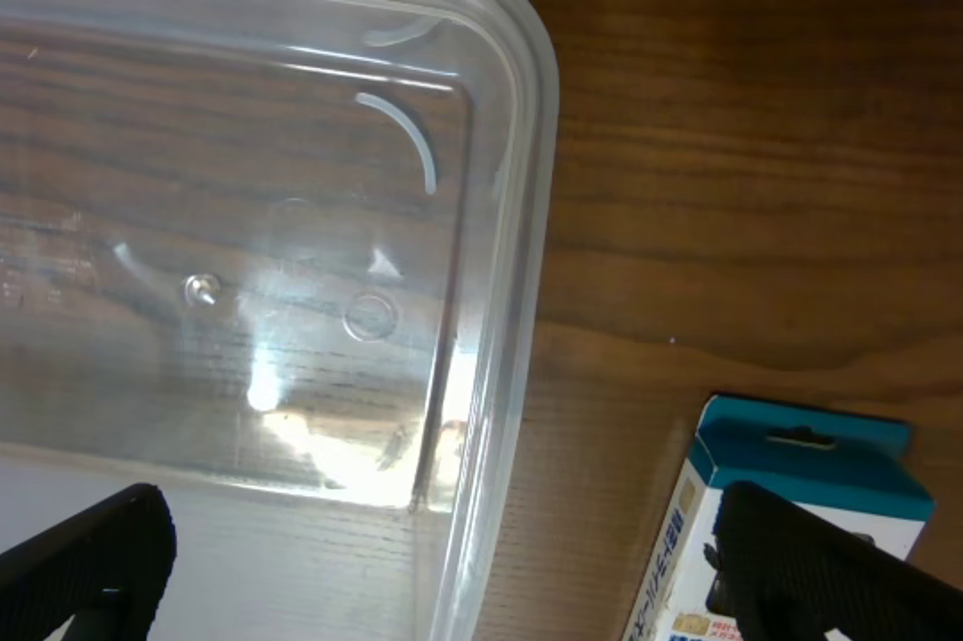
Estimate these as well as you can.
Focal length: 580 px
The lateral correction needed for the box located at [820, 456] is to the right.
The lateral correction needed for the container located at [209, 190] is to the left.
In my own camera frame, to point at the container I have to go up.
Ignoring sideways offset, the container is ahead of the fingertips along the gripper's pointing direction by 5 in.
